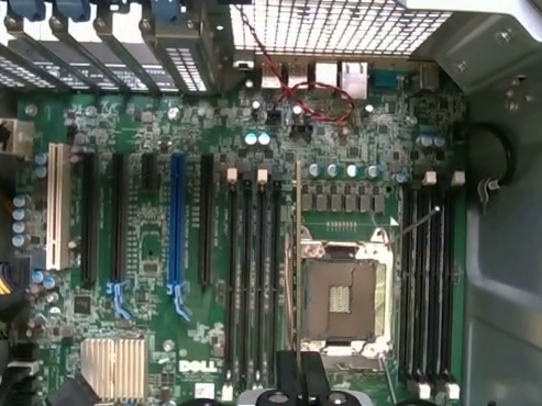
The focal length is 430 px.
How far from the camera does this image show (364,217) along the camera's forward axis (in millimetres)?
314

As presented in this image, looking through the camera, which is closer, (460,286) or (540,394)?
(540,394)

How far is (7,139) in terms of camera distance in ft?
0.861

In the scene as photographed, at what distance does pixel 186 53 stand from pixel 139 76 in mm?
60

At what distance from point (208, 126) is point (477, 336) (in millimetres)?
241

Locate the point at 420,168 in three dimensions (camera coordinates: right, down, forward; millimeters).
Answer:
(107, -25, 311)

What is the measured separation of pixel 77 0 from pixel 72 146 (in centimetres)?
13.7

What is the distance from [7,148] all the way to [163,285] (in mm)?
139

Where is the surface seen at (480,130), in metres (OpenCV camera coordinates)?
(0.144, -0.050, 0.296)

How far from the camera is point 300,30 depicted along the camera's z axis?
0.235m

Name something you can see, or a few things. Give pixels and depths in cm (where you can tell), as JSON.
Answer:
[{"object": "perforated grille", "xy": [333, 23], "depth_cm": 22.5}, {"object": "ram", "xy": [297, 264]}, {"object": "ribbed silver heat sink", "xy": [114, 365], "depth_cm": 30.2}]

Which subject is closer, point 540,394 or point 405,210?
point 540,394

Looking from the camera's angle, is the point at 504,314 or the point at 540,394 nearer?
the point at 540,394

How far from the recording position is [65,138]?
0.306 m

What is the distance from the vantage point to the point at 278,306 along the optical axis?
311mm

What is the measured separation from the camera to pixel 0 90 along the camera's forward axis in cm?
29.6

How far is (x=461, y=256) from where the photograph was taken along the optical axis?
1.036ft

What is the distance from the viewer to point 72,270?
30.7 centimetres
